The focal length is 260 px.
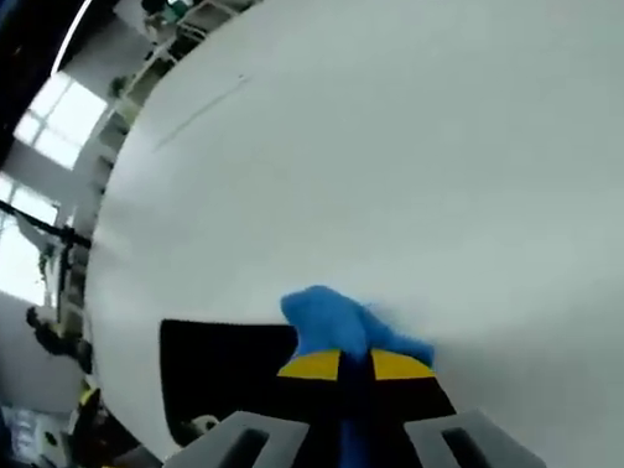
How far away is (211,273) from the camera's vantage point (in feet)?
0.828

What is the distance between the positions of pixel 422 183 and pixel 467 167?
0.036 meters

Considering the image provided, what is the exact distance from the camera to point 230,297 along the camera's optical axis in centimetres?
22.8

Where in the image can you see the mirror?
[219,367]

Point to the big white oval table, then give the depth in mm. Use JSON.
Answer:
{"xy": [427, 141], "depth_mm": 180}

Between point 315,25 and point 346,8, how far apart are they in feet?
0.220

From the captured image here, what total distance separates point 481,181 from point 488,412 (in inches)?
6.12

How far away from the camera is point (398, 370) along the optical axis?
86mm

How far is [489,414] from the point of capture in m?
0.102

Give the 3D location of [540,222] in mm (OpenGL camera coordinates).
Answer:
(147, 8, -121)

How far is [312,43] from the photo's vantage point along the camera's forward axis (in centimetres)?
31.8

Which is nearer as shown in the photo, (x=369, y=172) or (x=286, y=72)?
(x=369, y=172)

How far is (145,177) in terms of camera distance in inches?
18.29

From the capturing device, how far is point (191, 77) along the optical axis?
582mm

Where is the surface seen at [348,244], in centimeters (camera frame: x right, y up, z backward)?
(2.6, -0.8, -18.7)

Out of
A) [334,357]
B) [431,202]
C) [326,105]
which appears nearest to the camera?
[334,357]

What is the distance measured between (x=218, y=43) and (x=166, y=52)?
139.22 inches

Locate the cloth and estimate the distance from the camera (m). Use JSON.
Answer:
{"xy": [334, 325], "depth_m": 0.113}

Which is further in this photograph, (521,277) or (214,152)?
(214,152)

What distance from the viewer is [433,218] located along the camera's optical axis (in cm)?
16.1
